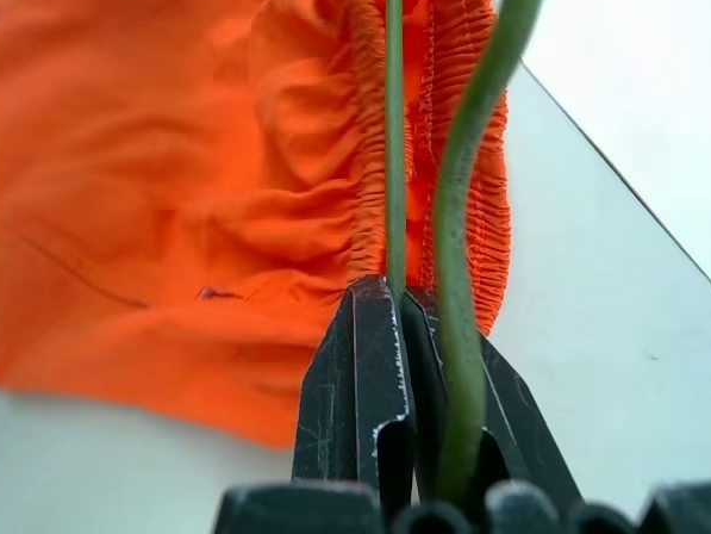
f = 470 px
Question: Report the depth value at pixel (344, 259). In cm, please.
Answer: 12.2 cm

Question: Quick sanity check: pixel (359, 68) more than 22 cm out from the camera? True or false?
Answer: false

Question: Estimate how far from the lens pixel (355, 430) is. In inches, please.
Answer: 2.3 in

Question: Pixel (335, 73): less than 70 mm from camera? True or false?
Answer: false

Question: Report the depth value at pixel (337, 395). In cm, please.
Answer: 6.3 cm

